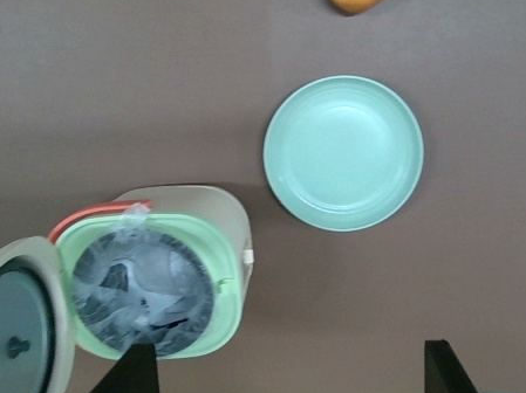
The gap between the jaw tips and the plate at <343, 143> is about 440 mm.
